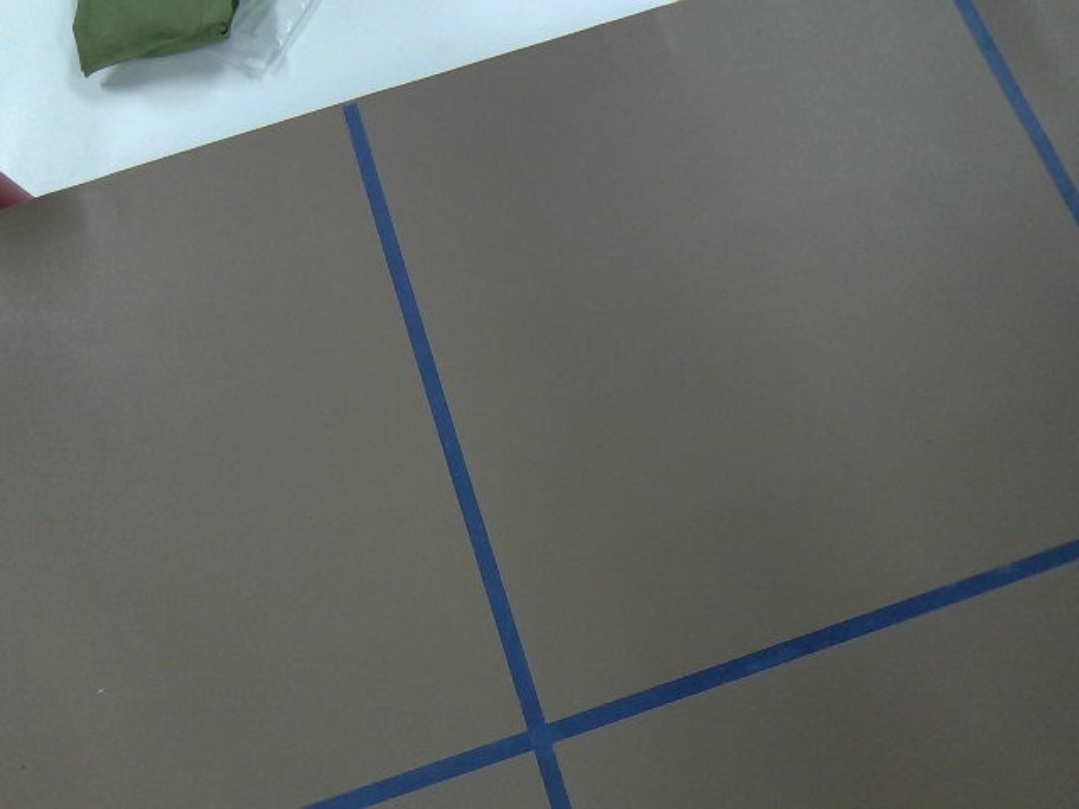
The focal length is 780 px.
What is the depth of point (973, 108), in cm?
49.0
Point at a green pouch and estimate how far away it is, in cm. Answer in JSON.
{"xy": [154, 32], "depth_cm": 59.2}
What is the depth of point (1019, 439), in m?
0.438
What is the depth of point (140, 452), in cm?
45.2
